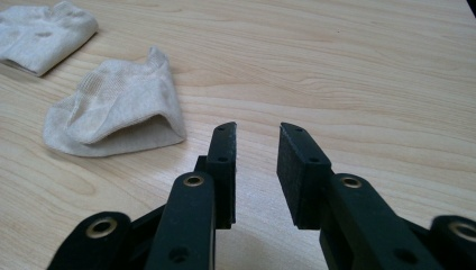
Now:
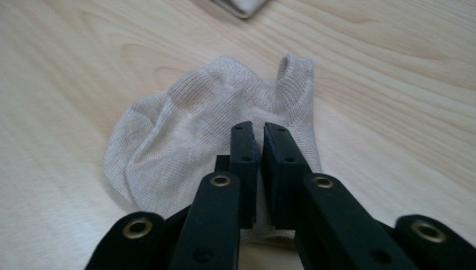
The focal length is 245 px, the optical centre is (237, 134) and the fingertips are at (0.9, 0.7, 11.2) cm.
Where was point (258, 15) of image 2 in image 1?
[55, 71]
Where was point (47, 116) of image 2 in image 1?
out of view
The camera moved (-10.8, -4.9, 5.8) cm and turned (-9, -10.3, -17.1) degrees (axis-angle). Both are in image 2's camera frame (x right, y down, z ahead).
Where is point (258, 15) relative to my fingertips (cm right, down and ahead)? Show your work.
Match in image 1: (55, 71)
Lens distortion: small
Corrected for the turn = (55, 71) rotated by (9, 10.3, 17.1) degrees = (136, -7)
Parallax in x = 136 - 258 = -122 px
Pixels from centre = 136 - 237 = -101 px
Depth = (focal length * move right - pixels from centre * move ahead) / parallax = (245 * (-10.8) - (-101) * 5.8) / (-122) = (-2646 - (-585.8)) / (-122) = -2060.2 / (-122) = 16.9 cm
Right of the camera = (x - centre x) * depth / focal length = (258 - 237) * 16.9 / 245 = 1.4 cm
Down from the camera = (y - centre y) * depth / focal length = (15 - 134) * 16.9 / 245 = -8.2 cm
From the fingertips = (right, down, depth) - fingertips = (1.4, -8.2, 16.9) - (0.9, 0.7, 11.2) = (0.5, -8.9, 5.7) cm
Between the fingers? no
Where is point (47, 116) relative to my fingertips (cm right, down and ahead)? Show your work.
Match in image 1: out of view, so can't triangulate
Estimated depth ~ 12.4 cm
Right of the camera = (x - centre x) * depth / focal length = (47 - 237) * 12.4 / 245 = -9.6 cm
Down from the camera = (y - centre y) * depth / focal length = (116 - 134) * 12.4 / 245 = -0.9 cm
From the fingertips = (right, down, depth) - fingertips = (-9.6, -0.9, 12.4) - (0.9, 0.7, 11.2) = (-10.5, -1.6, 1.2) cm
Between the fingers? no
